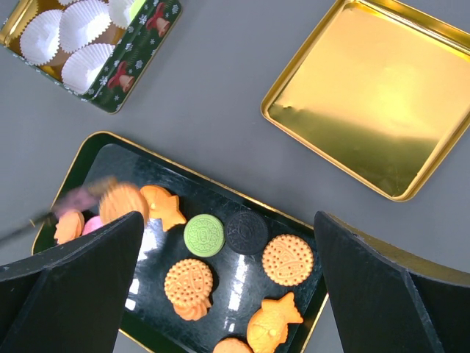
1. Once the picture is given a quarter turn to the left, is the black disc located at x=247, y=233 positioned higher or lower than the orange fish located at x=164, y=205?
Higher
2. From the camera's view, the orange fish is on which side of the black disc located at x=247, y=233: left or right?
Left
